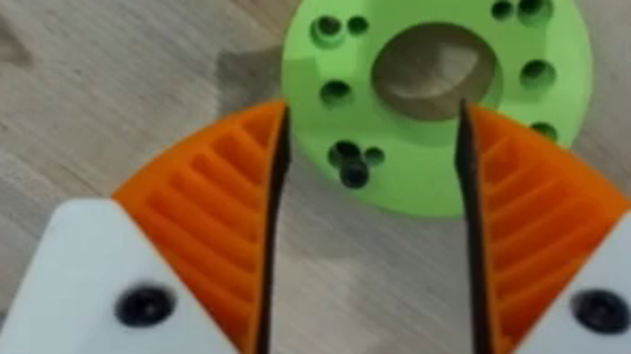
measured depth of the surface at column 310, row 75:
22.6 cm.
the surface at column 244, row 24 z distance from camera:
23.9 cm.
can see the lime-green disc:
True.
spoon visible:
False.
